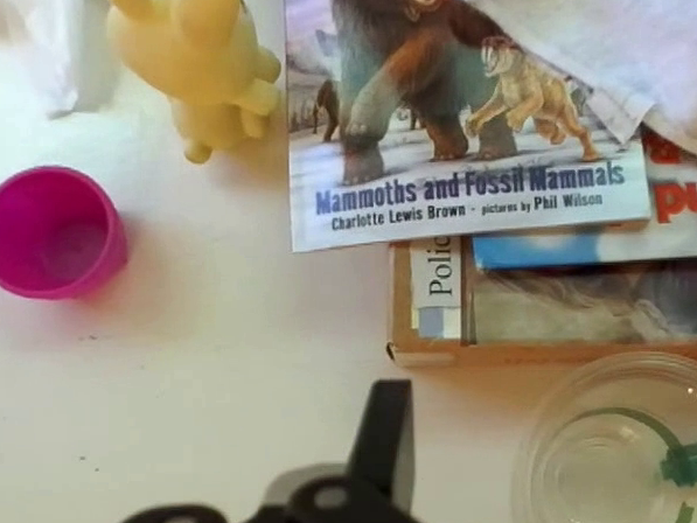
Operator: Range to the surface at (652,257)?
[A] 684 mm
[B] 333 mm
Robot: [B]
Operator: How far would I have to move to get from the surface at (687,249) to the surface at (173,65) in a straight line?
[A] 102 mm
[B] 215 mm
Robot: [B]
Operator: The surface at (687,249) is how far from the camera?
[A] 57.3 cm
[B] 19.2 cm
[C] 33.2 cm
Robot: [C]
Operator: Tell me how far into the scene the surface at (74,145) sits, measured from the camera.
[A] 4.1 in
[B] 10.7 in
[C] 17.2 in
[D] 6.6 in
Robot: [C]
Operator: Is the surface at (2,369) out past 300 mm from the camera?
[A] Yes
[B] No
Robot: [A]
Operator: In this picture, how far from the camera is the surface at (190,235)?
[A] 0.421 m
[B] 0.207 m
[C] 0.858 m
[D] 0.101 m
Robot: [A]
